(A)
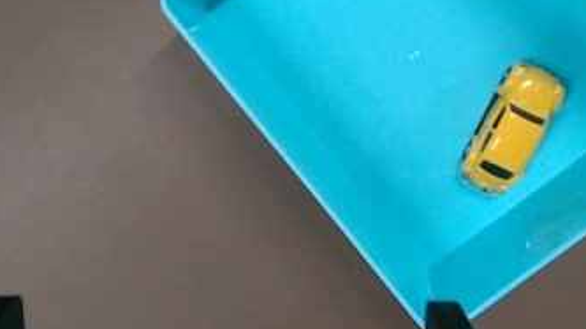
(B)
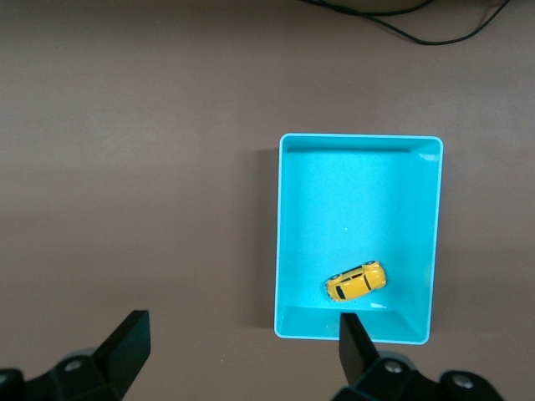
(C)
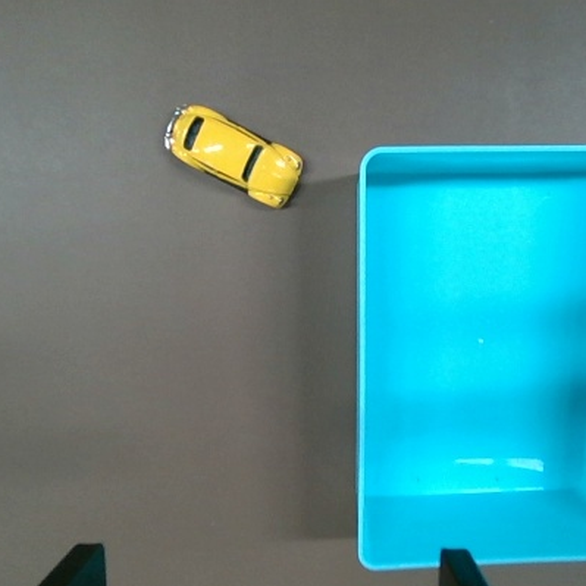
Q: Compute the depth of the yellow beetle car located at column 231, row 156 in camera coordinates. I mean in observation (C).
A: 44 cm
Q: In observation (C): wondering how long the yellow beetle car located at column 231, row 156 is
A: 11 cm
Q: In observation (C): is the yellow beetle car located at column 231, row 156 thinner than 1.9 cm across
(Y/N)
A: N
